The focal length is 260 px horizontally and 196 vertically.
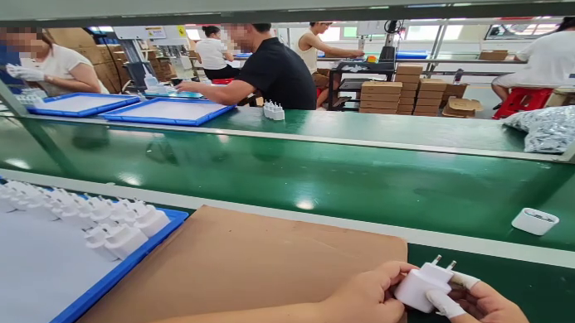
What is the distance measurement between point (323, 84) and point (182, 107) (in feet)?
7.08

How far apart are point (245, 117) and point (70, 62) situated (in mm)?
1188

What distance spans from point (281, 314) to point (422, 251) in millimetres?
249

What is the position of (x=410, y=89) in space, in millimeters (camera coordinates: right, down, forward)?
(1263, -972, 2666)

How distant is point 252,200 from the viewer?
191.0 centimetres

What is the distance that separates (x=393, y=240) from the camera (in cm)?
39.8

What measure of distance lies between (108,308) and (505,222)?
2.390 feet

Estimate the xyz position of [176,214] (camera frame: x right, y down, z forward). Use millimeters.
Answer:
(-194, 125, 461)

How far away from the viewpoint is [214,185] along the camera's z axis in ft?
6.60

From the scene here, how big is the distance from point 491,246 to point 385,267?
0.22 meters

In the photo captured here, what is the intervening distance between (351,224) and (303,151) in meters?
1.03

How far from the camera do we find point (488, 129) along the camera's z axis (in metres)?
0.87

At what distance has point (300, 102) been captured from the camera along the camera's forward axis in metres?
1.15

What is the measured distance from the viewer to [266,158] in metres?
1.60

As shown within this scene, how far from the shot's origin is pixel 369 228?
0.43 metres

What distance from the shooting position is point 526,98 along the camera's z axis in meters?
2.67

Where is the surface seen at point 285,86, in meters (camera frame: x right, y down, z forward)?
(-0.005, -0.400, 1.102)

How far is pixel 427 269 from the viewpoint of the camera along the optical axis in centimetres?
28.1
